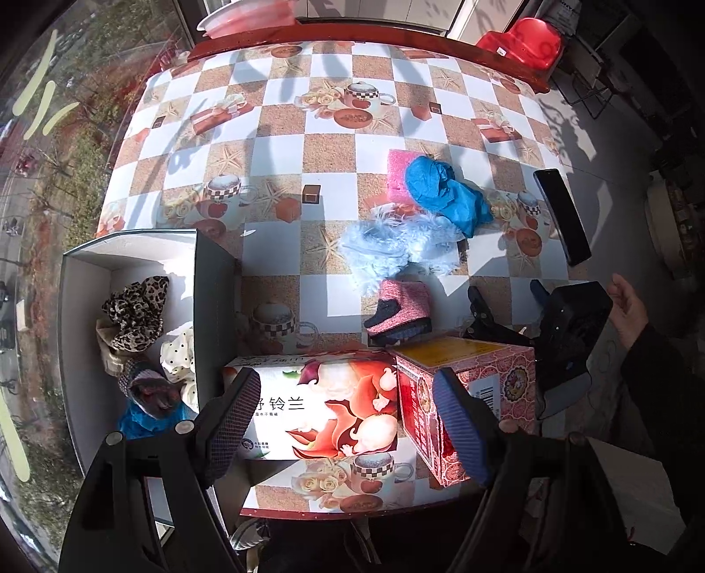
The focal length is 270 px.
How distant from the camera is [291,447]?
21.1 centimetres

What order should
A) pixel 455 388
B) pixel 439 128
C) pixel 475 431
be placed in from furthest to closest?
1. pixel 439 128
2. pixel 455 388
3. pixel 475 431

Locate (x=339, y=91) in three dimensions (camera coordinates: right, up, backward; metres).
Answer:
(-0.009, 0.305, -0.309)

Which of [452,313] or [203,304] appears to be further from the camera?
[452,313]

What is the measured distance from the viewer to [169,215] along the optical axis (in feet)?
0.925

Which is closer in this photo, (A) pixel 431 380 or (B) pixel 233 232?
(A) pixel 431 380

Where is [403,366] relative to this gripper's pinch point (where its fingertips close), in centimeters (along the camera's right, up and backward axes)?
(4.5, -1.6, -7.2)

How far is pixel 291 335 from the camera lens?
283 mm

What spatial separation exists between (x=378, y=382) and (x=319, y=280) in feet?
0.417

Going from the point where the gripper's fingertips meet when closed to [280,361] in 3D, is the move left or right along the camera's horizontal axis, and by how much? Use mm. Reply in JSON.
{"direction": "left", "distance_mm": 59}

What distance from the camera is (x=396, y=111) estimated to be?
0.312 meters

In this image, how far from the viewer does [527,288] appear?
12.08 inches

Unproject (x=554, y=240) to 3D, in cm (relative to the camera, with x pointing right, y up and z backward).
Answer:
(32.2, 9.3, -31.7)

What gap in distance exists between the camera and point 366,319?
11.41 inches

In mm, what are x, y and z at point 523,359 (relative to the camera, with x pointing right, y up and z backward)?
(112, -37, -142)

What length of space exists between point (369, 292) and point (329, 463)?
0.201 metres

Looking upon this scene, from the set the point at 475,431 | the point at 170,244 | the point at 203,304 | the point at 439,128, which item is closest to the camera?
the point at 475,431

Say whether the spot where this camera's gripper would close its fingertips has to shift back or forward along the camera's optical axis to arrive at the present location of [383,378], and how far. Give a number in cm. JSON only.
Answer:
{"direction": "forward", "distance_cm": 9.0}

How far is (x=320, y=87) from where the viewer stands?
1.009 ft

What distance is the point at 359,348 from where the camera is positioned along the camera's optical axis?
287 mm

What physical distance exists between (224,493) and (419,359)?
0.693 feet

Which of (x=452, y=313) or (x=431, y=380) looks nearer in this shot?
(x=431, y=380)

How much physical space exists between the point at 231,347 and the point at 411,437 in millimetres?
193

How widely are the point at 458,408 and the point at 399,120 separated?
371mm

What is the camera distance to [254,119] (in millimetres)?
298

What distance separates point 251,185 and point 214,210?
0.178 feet

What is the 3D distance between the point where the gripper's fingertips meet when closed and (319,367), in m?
0.094
